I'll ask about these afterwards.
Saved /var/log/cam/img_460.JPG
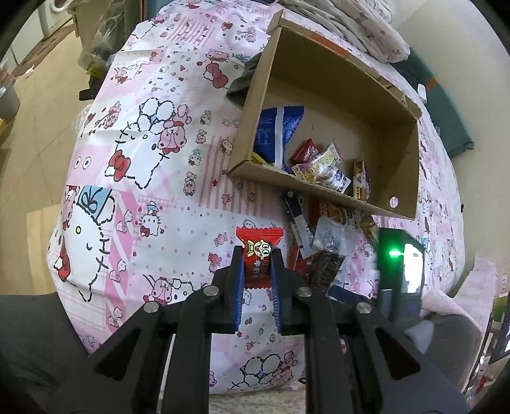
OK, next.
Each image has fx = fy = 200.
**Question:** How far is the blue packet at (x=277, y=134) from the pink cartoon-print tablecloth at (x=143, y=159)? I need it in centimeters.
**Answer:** 16.4

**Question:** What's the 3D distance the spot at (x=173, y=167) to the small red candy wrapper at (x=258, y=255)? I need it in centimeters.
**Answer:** 16.3

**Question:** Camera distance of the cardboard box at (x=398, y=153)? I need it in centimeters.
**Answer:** 28.0

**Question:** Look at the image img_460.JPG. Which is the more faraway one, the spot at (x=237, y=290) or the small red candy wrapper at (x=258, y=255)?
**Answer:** small red candy wrapper at (x=258, y=255)

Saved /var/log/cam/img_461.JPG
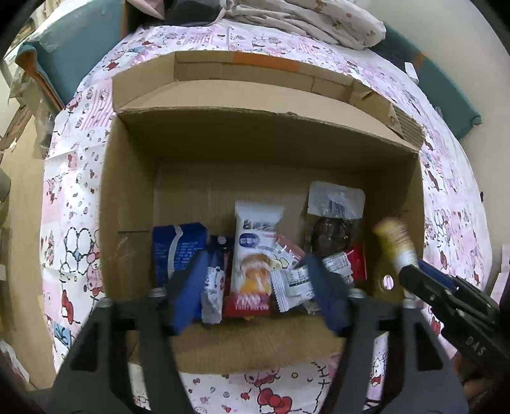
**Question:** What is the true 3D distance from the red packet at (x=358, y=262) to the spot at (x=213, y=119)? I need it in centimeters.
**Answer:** 19.4

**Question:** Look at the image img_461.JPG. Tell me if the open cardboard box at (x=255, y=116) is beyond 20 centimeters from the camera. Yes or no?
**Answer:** no

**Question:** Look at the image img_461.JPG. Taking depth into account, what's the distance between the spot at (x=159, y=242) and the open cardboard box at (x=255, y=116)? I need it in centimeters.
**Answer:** 14.7

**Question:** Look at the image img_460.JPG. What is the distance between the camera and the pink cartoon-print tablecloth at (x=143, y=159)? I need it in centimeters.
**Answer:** 20.4

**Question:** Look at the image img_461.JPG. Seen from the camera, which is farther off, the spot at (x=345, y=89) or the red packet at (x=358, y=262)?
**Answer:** spot at (x=345, y=89)

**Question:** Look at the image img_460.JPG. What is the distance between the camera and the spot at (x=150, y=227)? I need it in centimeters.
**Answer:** 19.1

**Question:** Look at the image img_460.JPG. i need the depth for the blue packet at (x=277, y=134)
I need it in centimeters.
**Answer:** 22.4

